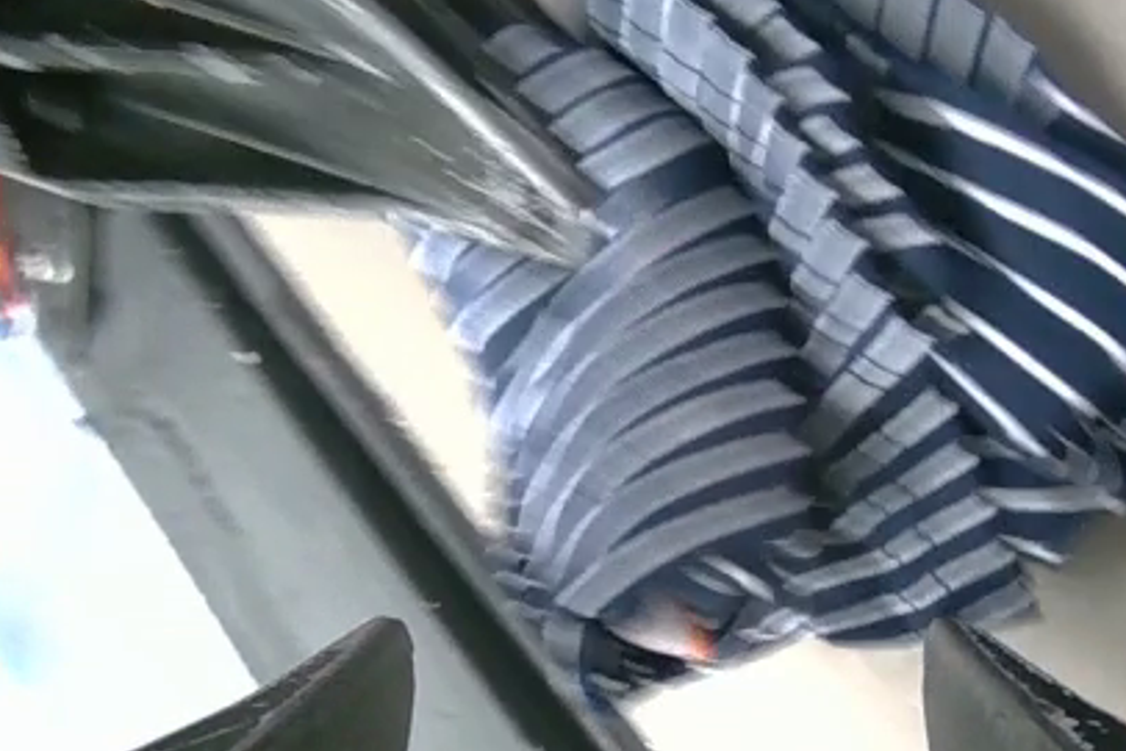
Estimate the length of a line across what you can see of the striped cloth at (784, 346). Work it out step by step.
Physical size ≈ 9.2 cm
Edges: (516, 85), (1028, 584)
Size in the image = √((1028 - 516)² + (584 - 85)²) = 715 px
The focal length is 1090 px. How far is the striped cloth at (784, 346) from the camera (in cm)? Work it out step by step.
Distance = focal length · physical size / size in the image = 1090 · 9.2 / 715 = 14.0 cm
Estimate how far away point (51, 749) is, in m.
0.63
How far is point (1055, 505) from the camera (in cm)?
13.2
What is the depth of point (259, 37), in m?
0.13
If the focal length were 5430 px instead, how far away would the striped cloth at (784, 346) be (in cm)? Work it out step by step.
Distance = focal length · physical size / size in the image = 5430 · 9.2 / 715 = 69.9 cm
